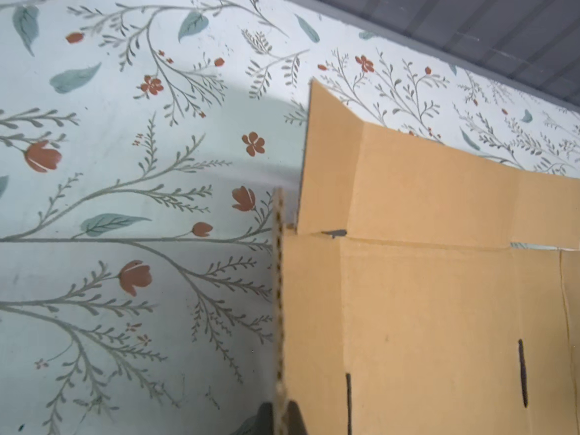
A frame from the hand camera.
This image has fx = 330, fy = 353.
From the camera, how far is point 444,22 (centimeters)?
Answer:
38.0 cm
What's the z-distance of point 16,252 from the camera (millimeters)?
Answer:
145 mm
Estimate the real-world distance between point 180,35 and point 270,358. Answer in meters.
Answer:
0.204 m
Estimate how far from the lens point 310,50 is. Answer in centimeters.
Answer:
28.0 cm
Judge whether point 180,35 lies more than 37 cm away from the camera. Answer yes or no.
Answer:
No
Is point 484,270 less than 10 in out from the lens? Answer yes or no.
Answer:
Yes
